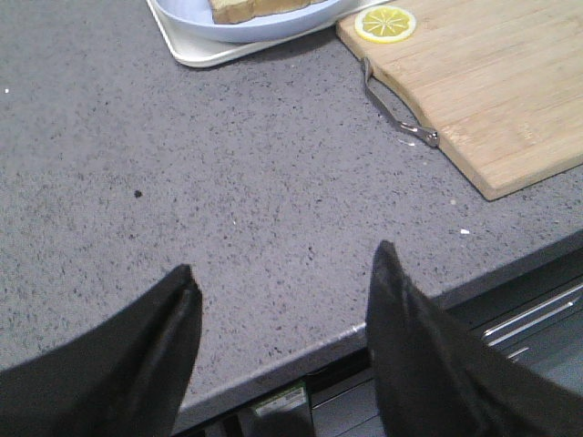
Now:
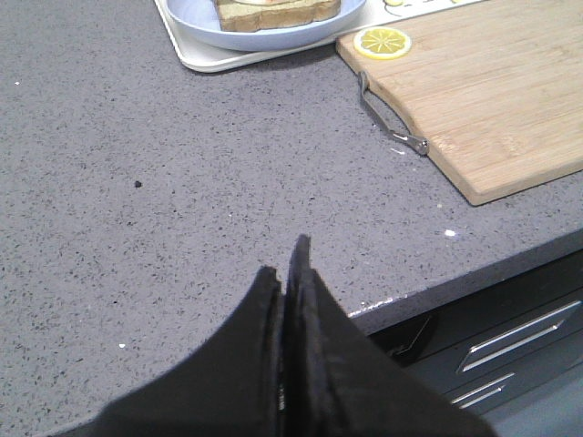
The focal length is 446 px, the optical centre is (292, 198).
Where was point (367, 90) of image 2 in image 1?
[371, 78]
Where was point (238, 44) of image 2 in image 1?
[231, 36]
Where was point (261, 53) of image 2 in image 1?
[257, 43]
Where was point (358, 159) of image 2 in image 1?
[365, 155]
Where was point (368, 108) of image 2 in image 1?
[373, 98]
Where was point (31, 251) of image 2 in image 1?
[33, 271]
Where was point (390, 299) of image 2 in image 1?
hidden
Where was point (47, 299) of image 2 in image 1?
[52, 320]
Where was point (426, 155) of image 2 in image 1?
[437, 147]
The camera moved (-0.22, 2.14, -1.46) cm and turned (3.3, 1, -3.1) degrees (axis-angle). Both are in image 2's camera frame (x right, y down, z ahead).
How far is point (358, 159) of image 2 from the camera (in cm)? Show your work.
Match in image 1: (365, 155)
Lens distortion: small
Without the rotation = (365, 155) rotated by (-3.3, -1, 3.1) degrees = (358, 185)
Disparity in y = 185 - 159 = 26 px
Pixels from centre = 185 - 198 = -13 px
Depth = (focal length * move down - pixels from centre * move ahead) / disparity = (446 * 2.14 - (-13) * (-1.46)) / 26 = (954.44 - 18.98) / 26 = 935.46 / 26 = 36.0 cm
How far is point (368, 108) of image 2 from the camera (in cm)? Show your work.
Match in image 1: (373, 98)
Lens distortion: small
Without the rotation = (373, 98) rotated by (-3.3, -1, 3.1) degrees = (369, 129)
Disparity in y = 129 - 108 = 21 px
Pixels from centre = 129 - 198 = -69 px
Depth = (focal length * move down - pixels from centre * move ahead) / disparity = (446 * 2.14 - (-69) * (-1.46)) / 21 = (954.44 - 100.74) / 21 = 853.7 / 21 = 40.7 cm
